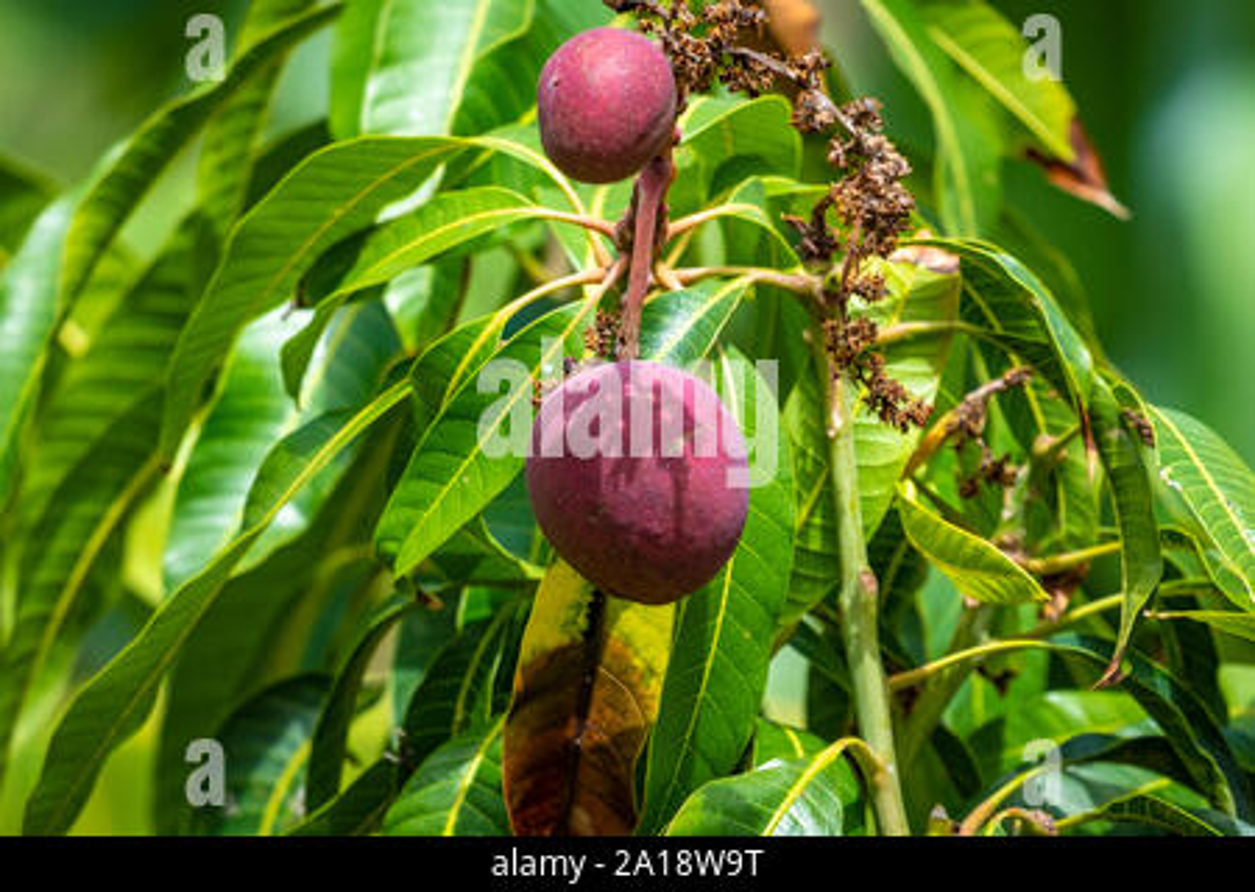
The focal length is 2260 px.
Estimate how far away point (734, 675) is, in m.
0.779
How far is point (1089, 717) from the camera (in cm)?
96.3
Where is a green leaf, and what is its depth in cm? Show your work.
Pixel: (723, 623)
Edges: (656, 829), (768, 388)
Size in pixels = √((768 − 656)² + (829 − 388)²) = 455 px
Actual size ≈ 15.7 cm
Distance from the camera = focal length × actual size / size in pixels = 2260 × 15.7 / 455 = 78.0 cm
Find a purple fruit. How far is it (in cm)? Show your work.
Pixel: (640, 480)
Edges: (595, 369), (684, 595)
Size in pixels = √((684 − 595)² + (595 − 369)²) = 243 px
Actual size ≈ 7.1 cm
Distance from the camera = focal length × actual size / size in pixels = 2260 × 7.1 / 243 = 66.0 cm
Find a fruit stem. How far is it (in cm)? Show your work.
Pixel: (857, 597)
Edges: (818, 330), (891, 832)
Size in pixels = √((891 − 818)² + (832 − 330)²) = 507 px
Actual size ≈ 17.8 cm
Distance from the camera = focal length × actual size / size in pixels = 2260 × 17.8 / 507 = 79.3 cm
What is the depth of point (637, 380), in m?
0.663
